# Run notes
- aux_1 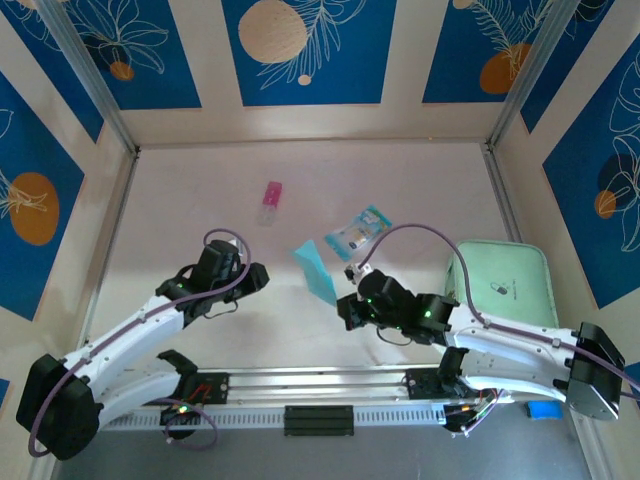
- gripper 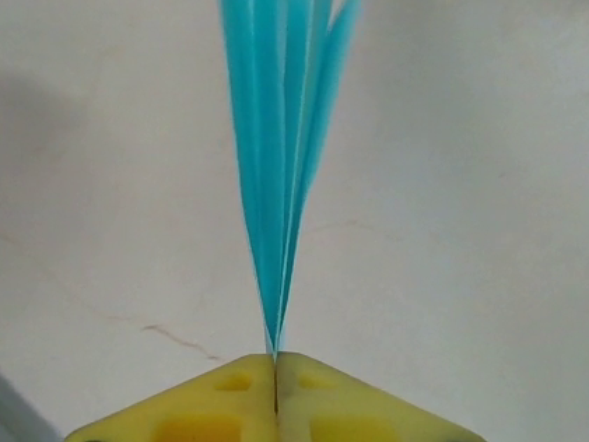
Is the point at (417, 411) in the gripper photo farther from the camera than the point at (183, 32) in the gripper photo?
No.
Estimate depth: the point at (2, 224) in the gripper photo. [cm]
28.8
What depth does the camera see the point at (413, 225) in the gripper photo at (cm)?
20.0
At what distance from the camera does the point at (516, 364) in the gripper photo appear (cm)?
18.0
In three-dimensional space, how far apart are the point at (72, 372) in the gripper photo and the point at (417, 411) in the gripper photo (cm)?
21.7
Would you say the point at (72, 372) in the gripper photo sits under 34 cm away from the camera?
Yes.
